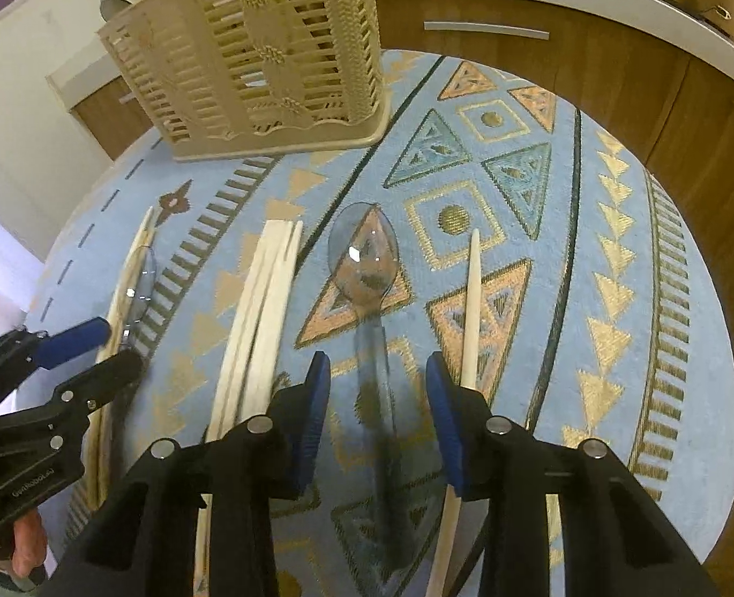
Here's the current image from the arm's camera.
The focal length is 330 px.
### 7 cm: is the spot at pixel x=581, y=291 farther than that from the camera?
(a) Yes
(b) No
(a) Yes

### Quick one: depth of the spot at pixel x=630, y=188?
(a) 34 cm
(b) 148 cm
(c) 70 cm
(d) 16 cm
(d) 16 cm

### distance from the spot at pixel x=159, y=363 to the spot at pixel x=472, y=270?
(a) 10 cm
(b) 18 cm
(b) 18 cm

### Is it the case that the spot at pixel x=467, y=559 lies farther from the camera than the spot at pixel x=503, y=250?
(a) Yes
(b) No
(b) No

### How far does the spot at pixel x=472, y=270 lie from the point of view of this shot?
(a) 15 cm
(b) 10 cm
(a) 15 cm

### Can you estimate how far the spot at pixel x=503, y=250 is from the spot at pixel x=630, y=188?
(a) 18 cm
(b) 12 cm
(b) 12 cm

